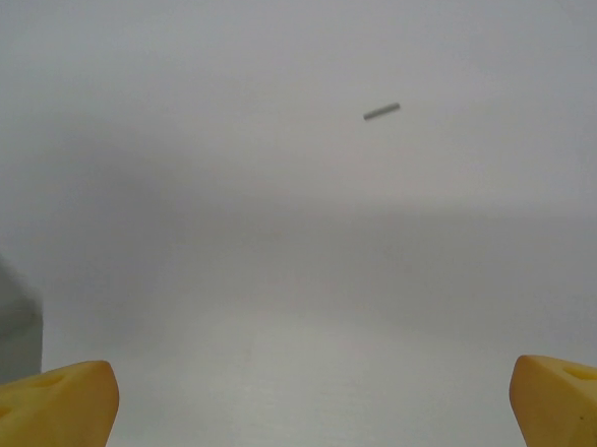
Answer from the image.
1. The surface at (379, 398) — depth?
Relative to the camera, the surface at (379, 398) sits at a depth of 10.5in.
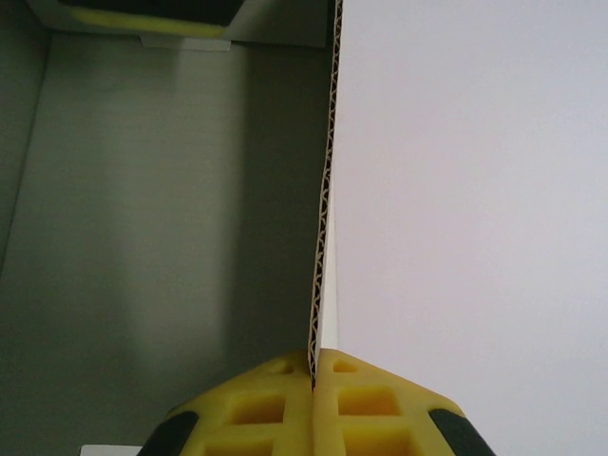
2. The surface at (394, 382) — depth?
Relative to the camera, the surface at (394, 382) sits at a depth of 2.8in.
